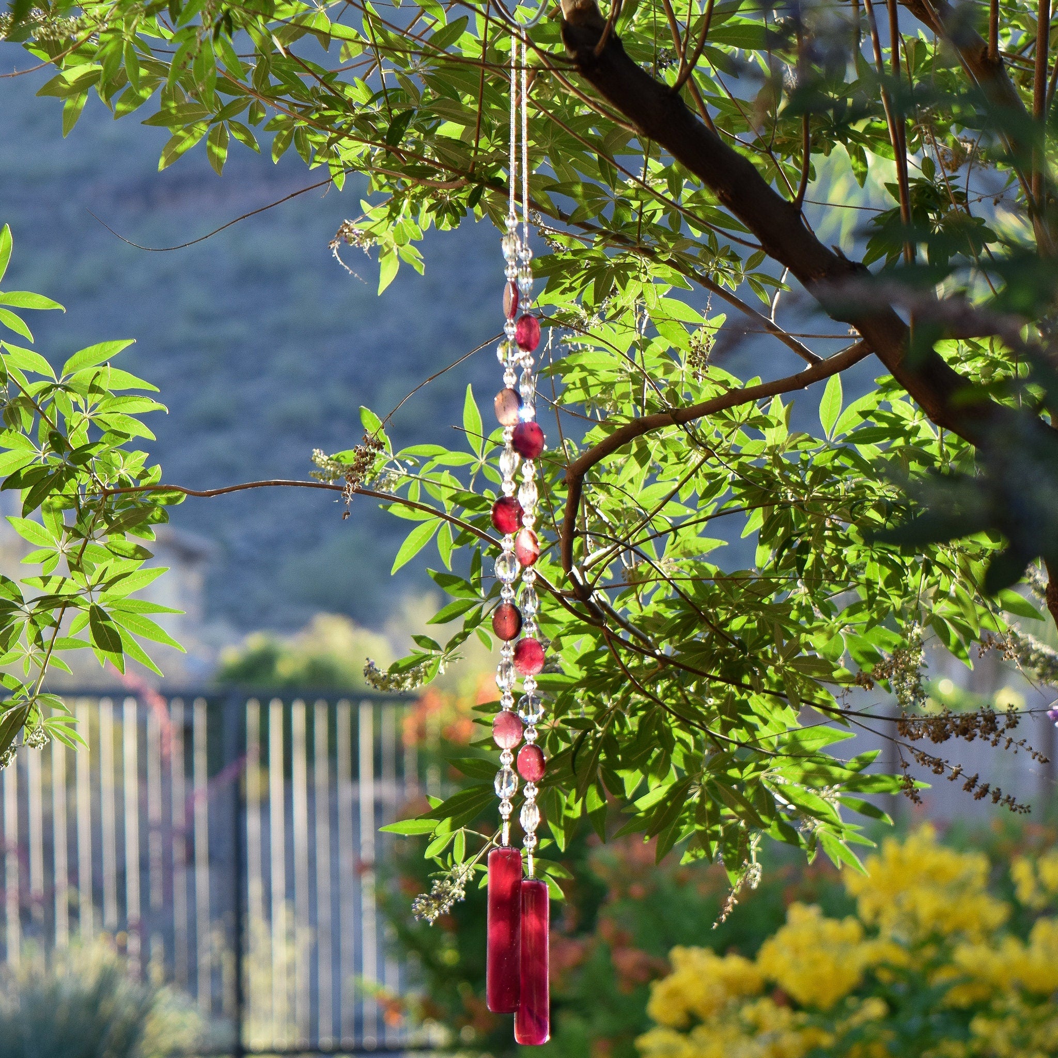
real length of the crystal bead chain at 517,493 (inches) = 15.6
the green leaf at 94,356 grasp width (inches) = 0.4
the green leaf at 94,356 depth (inches) = 37.1
